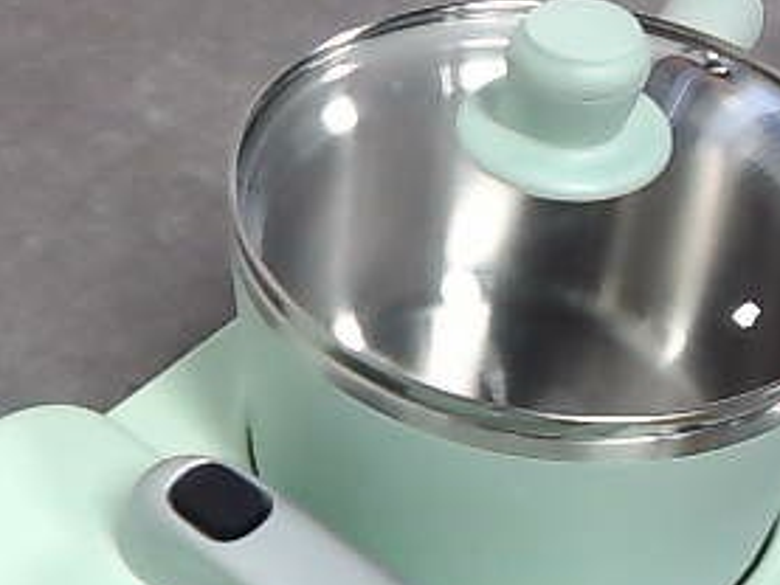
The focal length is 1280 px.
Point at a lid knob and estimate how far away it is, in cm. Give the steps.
Location: (570, 130)
Endpoints: (524, 190), (641, 28)
Size in pixels = √((641 − 524)² + (190 − 28)²) = 200 px
Physical size ≈ 4.2 cm
Depth = focal length × physical size / size in pixels = 1280 × 4.2 / 200 = 26.9 cm
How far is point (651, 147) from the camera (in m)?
0.292
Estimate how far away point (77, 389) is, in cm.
46.4
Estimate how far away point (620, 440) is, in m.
0.264
